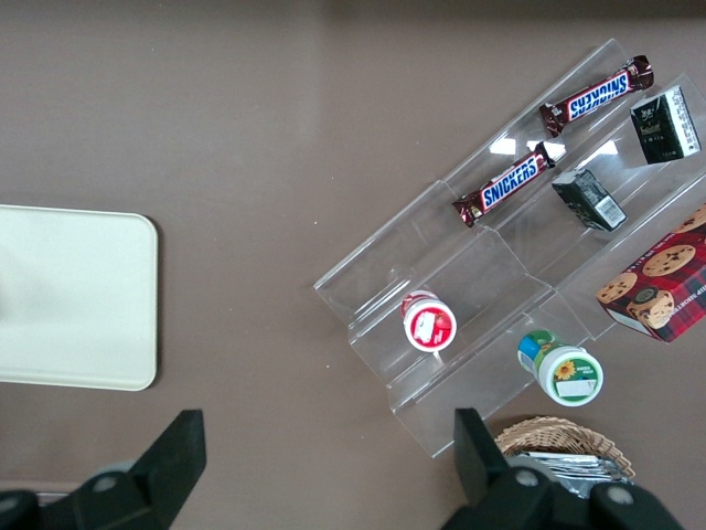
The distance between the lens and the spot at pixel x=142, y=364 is 62.6 centimetres.
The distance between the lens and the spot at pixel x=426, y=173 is 58.6 centimetres.
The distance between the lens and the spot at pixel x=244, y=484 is 64.8 centimetres.
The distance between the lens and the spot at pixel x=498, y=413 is 61.5 centimetres.
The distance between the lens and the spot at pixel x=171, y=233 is 60.4 centimetres.
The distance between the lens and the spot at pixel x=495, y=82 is 57.1 centimetres.
